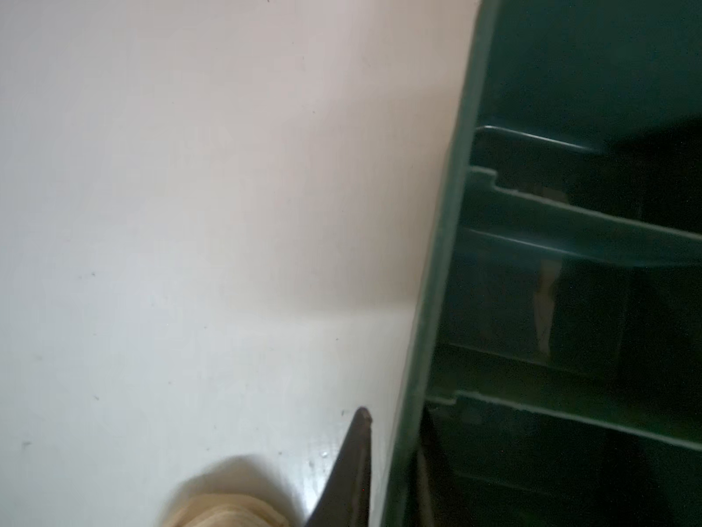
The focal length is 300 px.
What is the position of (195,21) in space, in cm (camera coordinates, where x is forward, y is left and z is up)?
(17.3, 8.4, 12.5)

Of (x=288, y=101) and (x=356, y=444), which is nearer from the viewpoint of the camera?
(x=356, y=444)

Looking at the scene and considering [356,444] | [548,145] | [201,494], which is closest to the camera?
[356,444]

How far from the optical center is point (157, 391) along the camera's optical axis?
0.168m

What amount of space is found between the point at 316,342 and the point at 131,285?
101mm

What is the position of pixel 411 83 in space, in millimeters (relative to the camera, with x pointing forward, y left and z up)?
(156, -34, 92)

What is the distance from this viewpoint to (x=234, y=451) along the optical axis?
0.163 metres

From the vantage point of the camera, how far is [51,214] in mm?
178

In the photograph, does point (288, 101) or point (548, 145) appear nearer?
point (548, 145)

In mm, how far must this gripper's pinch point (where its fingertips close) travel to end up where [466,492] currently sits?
83

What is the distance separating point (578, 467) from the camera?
5.52 inches

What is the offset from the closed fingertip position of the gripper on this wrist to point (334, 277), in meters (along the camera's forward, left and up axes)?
(0.065, 0.019, 0.041)

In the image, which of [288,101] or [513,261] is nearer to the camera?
[513,261]

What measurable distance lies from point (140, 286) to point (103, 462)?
3.33 inches

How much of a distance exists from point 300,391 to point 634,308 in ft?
0.573

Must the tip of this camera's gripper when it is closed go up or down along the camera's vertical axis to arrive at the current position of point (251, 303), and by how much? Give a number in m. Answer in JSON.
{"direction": "up", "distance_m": 0.029}

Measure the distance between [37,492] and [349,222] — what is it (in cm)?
20.2

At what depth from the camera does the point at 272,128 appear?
0.166 m

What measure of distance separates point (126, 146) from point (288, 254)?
0.341 ft

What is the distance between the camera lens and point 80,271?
0.175m

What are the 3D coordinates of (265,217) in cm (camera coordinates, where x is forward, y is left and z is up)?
(16.5, 4.4, 2.3)

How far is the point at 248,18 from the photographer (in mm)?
170

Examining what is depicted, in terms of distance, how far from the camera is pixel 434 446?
7.2cm

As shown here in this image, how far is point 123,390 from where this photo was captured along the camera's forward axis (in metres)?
0.170

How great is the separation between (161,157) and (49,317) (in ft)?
0.315

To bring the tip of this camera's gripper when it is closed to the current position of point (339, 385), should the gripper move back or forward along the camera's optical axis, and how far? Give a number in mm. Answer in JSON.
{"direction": "forward", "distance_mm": 63}

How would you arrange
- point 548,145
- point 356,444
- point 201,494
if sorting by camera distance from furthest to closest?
point 201,494 → point 548,145 → point 356,444
